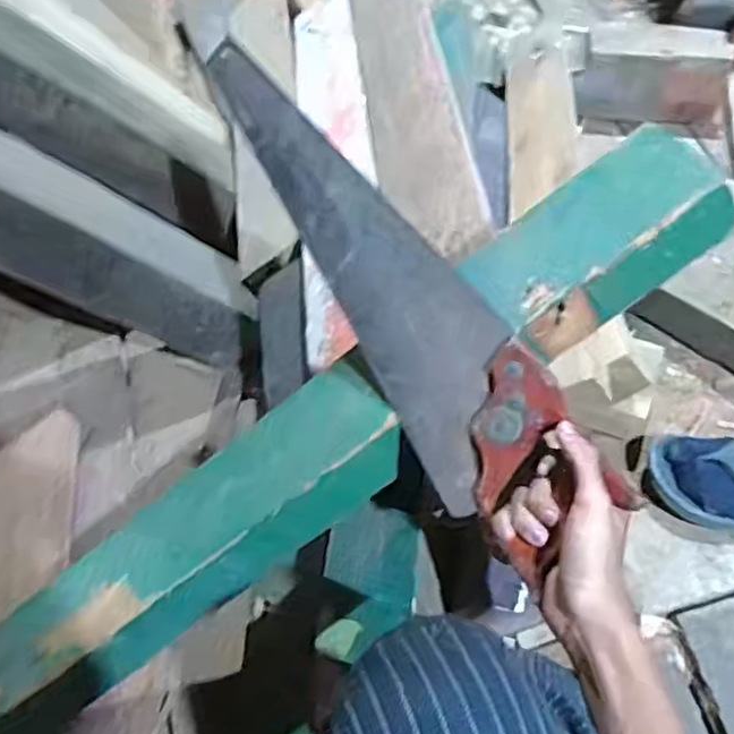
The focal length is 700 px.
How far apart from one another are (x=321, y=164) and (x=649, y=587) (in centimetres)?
56.3

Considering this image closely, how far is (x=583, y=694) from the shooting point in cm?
39.7

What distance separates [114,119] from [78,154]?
0.062 metres

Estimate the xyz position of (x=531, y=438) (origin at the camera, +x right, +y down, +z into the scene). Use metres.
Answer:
(0.118, 0.051, 0.480)

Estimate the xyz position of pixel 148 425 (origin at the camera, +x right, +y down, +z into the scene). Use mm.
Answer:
(-273, 79, 944)

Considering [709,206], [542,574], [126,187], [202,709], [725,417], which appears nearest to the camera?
[542,574]

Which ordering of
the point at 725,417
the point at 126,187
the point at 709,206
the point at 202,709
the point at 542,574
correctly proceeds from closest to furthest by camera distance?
the point at 542,574, the point at 709,206, the point at 202,709, the point at 725,417, the point at 126,187

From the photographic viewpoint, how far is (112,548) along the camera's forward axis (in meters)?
0.634

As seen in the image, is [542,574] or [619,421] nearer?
[542,574]

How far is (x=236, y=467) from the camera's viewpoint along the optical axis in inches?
23.22

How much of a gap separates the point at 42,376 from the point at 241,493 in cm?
54.4

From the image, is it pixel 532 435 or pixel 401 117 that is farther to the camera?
pixel 401 117

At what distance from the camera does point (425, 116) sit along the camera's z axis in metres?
0.825

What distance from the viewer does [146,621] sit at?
58.4 cm

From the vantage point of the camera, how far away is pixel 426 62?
88.5 centimetres

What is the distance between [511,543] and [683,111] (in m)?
0.935

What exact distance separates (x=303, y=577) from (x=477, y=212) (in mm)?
409

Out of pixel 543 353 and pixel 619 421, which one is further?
pixel 619 421

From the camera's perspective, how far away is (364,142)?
861 mm

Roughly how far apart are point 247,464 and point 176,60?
0.994 metres

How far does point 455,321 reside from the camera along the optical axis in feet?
1.719

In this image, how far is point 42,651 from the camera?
61.5 centimetres

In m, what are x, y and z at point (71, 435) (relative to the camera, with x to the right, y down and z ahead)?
(-0.337, 0.083, 0.867)
